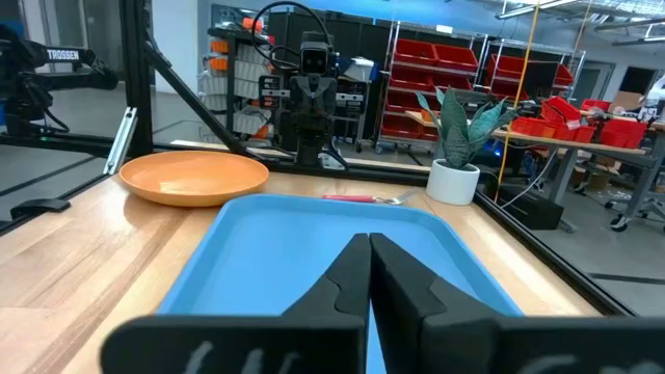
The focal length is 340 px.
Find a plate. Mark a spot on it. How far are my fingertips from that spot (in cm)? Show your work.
Where the fingertips would meet: pixel (367, 246), depth ≈ 10.9 cm
Plate: pixel (183, 178), depth ≈ 61.6 cm
Ahead = object depth - fingertip depth = 61.6 - 10.9 = 50.7 cm
Right of the fingertips ≈ -28.8 cm
Down from the fingertips ≈ -3.9 cm
Distance = √(ahead² + right² + down²) = √(50.7² + (-28.8)² + (-3.9)²) = 58.4 cm
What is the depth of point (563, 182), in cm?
279.0
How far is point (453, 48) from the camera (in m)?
3.54
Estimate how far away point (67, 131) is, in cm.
72.6
